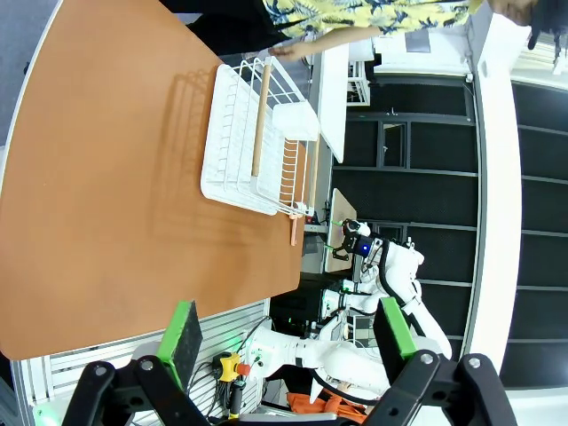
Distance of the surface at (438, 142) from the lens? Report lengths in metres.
Approx. 3.183 metres

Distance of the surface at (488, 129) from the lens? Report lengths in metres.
Approx. 2.890 metres

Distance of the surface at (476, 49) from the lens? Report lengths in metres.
Approx. 2.839 metres

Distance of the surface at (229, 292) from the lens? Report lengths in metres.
Approx. 0.786 metres

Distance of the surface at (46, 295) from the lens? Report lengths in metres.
Approx. 0.320 metres

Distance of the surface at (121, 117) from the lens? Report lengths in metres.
Approx. 0.428 metres

